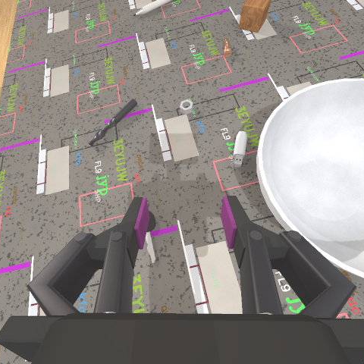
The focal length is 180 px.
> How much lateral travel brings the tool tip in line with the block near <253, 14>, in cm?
Should be 10.2 cm to the right.
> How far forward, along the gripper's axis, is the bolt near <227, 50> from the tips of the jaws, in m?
Around 0.248 m forward.
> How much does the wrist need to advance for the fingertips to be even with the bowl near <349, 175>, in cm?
Close to 8.6 cm.
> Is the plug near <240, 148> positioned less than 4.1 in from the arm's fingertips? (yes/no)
No.
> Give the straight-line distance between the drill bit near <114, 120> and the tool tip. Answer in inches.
The drill bit near <114, 120> is 7.7 in away.
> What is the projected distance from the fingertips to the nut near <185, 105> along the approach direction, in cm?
18.6 cm ahead.
